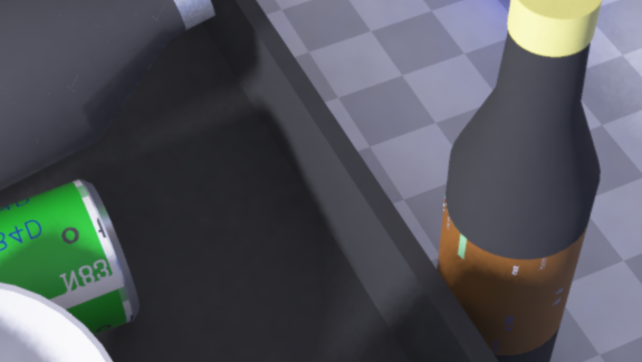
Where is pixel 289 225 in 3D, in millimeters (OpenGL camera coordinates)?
(-17, -24, -612)

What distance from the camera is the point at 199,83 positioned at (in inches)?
26.76

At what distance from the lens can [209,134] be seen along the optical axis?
0.654 metres

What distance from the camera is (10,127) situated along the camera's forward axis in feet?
1.670

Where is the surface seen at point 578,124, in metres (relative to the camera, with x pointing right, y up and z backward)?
(0.096, 0.021, -0.427)

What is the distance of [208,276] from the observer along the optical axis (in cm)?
59.2

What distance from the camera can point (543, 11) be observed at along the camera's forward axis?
0.381 metres

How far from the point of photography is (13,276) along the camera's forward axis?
1.675ft

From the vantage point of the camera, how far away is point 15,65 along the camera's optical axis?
503mm

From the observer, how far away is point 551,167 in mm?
428

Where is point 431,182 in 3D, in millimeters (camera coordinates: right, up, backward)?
(61, -1, -633)

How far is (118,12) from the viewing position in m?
0.529
